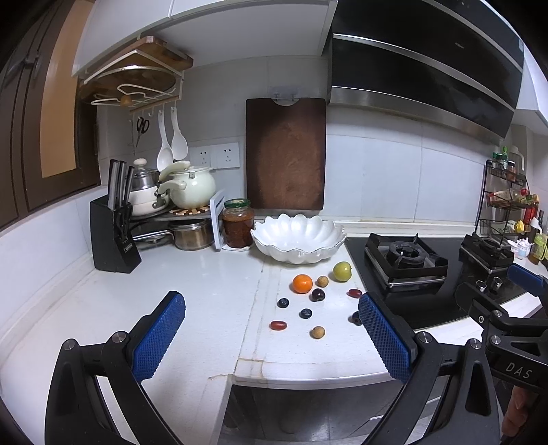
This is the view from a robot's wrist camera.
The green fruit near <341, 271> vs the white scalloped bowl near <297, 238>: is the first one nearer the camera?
Yes.

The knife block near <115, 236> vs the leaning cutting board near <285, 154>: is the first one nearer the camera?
Yes.

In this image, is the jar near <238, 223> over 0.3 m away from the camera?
Yes.

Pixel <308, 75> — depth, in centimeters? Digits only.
57.3

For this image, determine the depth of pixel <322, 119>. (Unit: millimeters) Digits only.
610

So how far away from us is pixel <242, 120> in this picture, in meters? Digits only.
0.659

